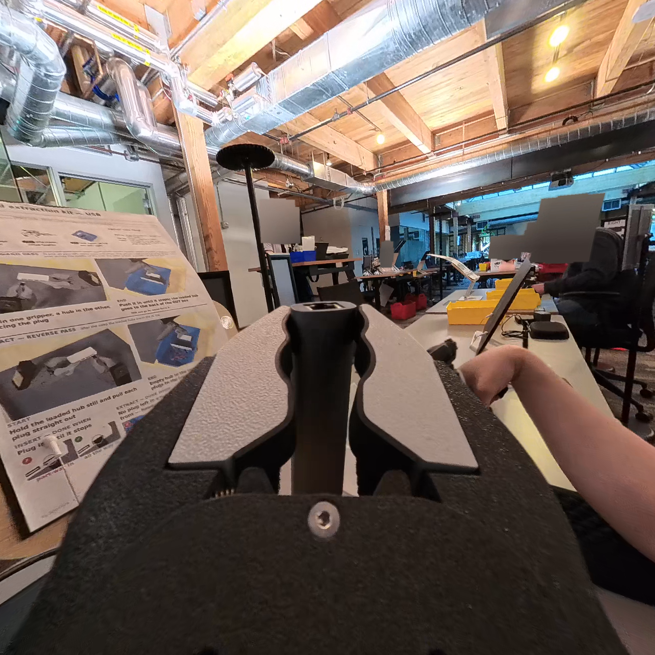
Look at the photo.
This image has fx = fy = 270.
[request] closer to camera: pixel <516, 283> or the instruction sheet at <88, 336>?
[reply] the instruction sheet at <88, 336>
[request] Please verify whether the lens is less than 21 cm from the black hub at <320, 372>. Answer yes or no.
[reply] yes
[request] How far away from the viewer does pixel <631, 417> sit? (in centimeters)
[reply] 165.9 cm
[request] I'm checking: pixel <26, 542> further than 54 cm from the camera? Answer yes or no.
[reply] no
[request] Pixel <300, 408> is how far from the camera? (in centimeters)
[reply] 12.6 cm
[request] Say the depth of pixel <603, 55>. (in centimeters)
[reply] 366.7 cm
